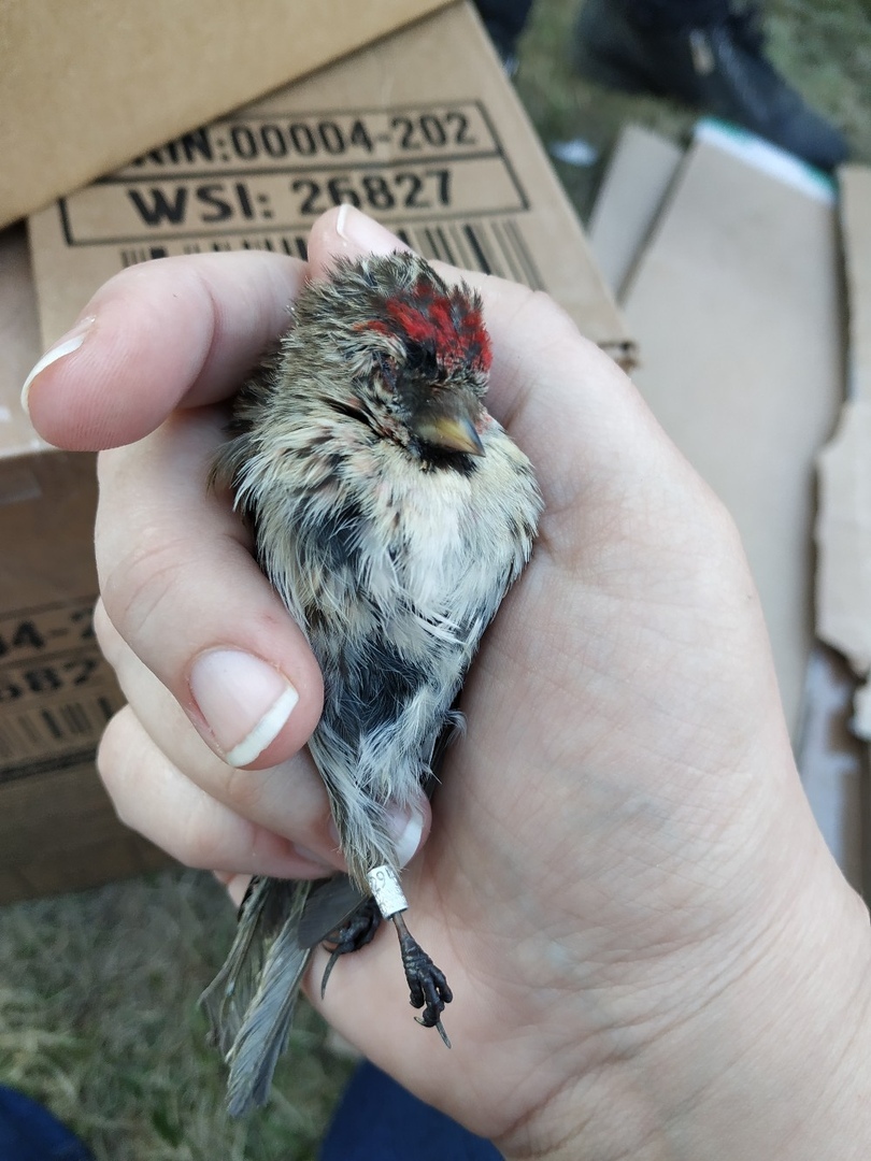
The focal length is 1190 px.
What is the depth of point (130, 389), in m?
0.152
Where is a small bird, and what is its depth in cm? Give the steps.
Location: (371, 600)
Opposite edges: (260, 1100), (411, 258)
Span in the image = sqrt((411 - 260)^2 + (1100 - 258)^2) = 855 px
Physical span ≈ 11.5 cm
Distance = focal length * physical span / span in the image = 1190 * 11.5 / 855 = 16.0 cm
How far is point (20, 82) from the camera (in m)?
0.188
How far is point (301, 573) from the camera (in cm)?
15.4
